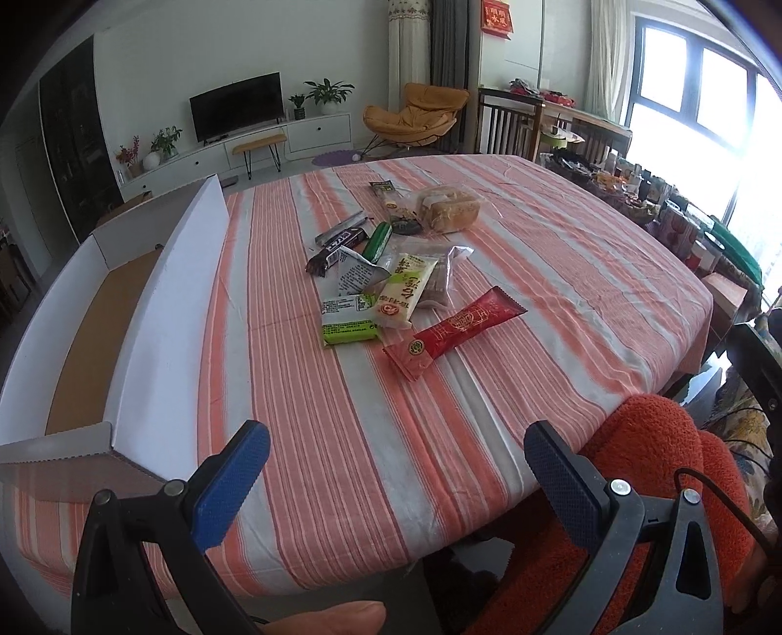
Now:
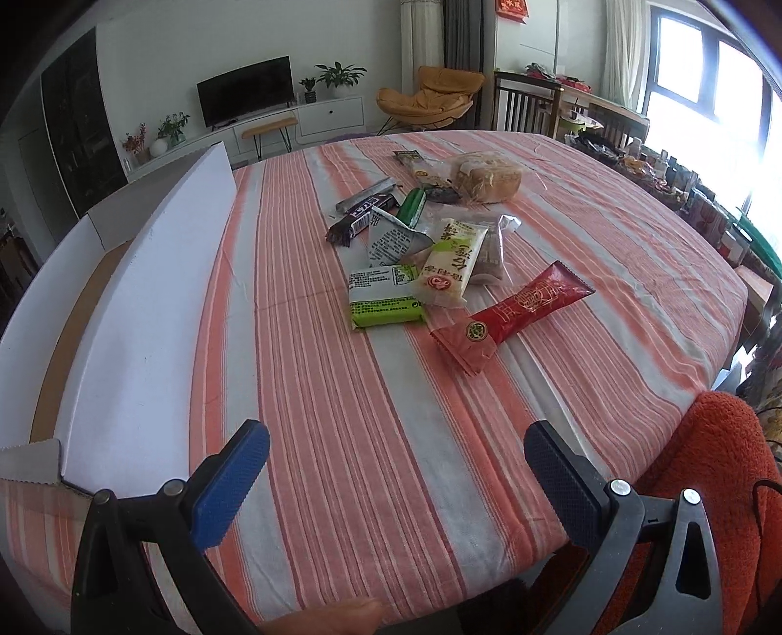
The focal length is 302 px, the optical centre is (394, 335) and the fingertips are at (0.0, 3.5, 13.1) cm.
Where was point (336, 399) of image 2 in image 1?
[310, 400]
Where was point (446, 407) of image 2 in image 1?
[392, 406]
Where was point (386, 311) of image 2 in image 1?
[350, 332]
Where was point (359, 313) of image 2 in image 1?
[329, 334]
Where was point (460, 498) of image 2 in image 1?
[399, 473]
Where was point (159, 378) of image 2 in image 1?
[176, 382]
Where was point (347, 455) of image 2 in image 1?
[317, 441]
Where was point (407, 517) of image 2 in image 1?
[360, 485]
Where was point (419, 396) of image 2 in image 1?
[372, 397]
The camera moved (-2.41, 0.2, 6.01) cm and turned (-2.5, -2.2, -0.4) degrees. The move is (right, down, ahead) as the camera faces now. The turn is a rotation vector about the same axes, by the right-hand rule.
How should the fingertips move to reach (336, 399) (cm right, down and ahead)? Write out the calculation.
Match in image 1: (310, 400)
Lens distortion: too large to triangulate
Depth by eye ≈ 18.2 cm
Right of the camera ≈ -3.6 cm
Down from the camera ≈ 4.0 cm
Offset = (right, down, depth) − fingertips = (-3.6, 4.0, 18.2) − (0.0, 3.5, 13.1) = (-3.6, 0.5, 5.1) cm
Would closing now pinch that exact spot? no
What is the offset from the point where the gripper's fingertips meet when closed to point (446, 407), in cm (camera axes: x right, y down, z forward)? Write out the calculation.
Match in image 1: (392, 406)
Lens distortion: small
Corrected for the turn = (392, 406) rotated by (2.5, 2.2, 0.4) degrees = (403, 392)
Disparity in x = 403 − 446 = -43 px
Pixels from centre = 403 − 394 = 9 px
Depth = (focal length × move right − pixels from centre × move ahead) ÷ disparity = (302 × (-2.41) − 9 × 6.01) ÷ (-43) = (-727.82 − 54.09) ÷ (-43) = -781.91 ÷ (-43) = 18.2 cm
Right of the camera ≈ 3.2 cm
Down from the camera ≈ 4.5 cm
Offset = (right, down, depth) − fingertips = (3.2, 4.5, 18.2) − (0.0, 3.5, 13.1) = (3.2, 1.0, 5.1) cm
Would closing now pinch that exact spot? no
